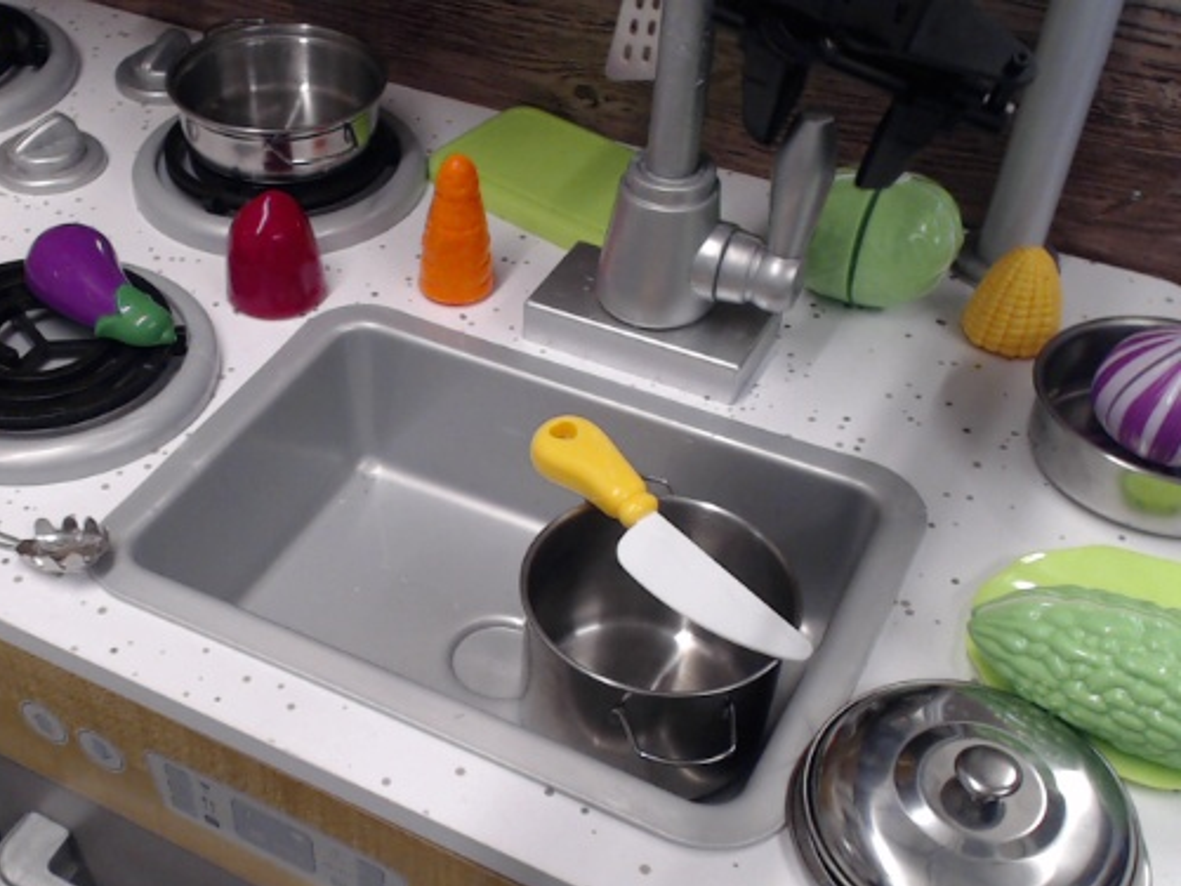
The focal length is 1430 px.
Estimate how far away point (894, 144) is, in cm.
48.6
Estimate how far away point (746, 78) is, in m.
0.49
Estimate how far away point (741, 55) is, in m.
0.48
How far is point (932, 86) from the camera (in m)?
0.46
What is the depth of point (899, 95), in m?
0.47
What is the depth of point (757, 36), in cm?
47.3
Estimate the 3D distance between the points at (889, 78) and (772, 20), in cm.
4.3
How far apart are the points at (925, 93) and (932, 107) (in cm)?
0.5
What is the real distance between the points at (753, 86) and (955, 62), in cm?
7.1
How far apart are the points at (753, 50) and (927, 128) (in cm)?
6.3
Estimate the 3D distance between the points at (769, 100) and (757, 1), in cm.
3.9
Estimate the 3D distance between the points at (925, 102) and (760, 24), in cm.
6.0
